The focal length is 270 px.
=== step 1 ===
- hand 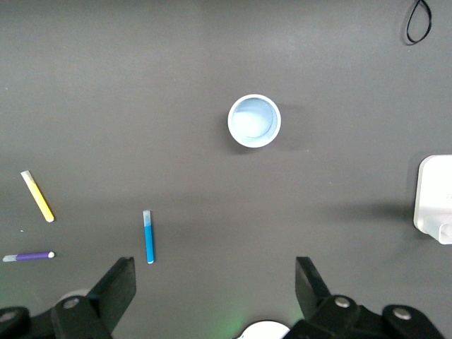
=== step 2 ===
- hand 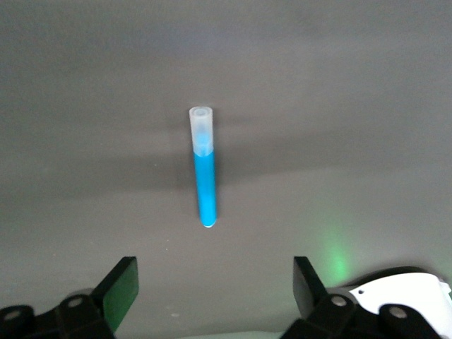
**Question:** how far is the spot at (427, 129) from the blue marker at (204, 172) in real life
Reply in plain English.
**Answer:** The blue marker at (204, 172) and the spot at (427, 129) sit about 0.187 m from each other.

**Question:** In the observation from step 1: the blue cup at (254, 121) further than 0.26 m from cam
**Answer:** Yes

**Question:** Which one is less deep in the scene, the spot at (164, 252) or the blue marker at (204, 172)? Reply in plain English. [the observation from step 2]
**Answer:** Of the blue marker at (204, 172) and the spot at (164, 252), the one nearer the lens is the blue marker at (204, 172).

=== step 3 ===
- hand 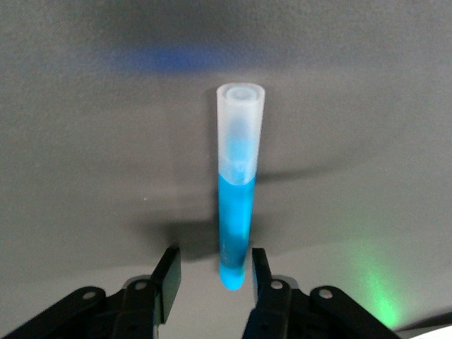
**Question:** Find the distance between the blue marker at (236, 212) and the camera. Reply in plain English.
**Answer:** Along the camera's viewing axis, the blue marker at (236, 212) is 0.124 m out.

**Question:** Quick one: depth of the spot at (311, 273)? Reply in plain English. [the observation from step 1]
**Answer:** From the lens, the spot at (311, 273) is about 0.128 m away.

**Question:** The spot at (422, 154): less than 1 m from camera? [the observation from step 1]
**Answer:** Yes

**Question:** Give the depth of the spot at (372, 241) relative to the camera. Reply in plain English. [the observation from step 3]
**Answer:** The estimated depth of the spot at (372, 241) from the camera is 0.178 m.

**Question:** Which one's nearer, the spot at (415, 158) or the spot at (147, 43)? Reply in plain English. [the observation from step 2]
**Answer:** Looking at the spot at (415, 158) and the spot at (147, 43), the camera sits closer to the spot at (147, 43).

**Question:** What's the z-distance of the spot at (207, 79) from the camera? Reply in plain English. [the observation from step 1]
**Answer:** Measured from the camera, the spot at (207, 79) is 0.552 m away.

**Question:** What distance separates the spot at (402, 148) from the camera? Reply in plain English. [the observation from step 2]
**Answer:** From the look of it, the spot at (402, 148) is 0.237 m from the camera.

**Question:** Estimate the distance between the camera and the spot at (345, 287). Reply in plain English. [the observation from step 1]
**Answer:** From the look of it, the spot at (345, 287) is 0.639 m from the camera.

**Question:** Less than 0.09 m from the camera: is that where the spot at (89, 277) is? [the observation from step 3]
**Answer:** No

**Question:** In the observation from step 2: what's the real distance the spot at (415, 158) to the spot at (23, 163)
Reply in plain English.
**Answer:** The spot at (415, 158) and the spot at (23, 163) are 0.339 m apart.

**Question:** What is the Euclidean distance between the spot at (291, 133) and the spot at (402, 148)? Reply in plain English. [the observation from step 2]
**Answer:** Measured point to point, the spot at (291, 133) and the spot at (402, 148) are 0.105 m apart.

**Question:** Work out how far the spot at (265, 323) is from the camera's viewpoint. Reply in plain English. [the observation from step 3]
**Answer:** The depth of the spot at (265, 323) is 0.087 m.

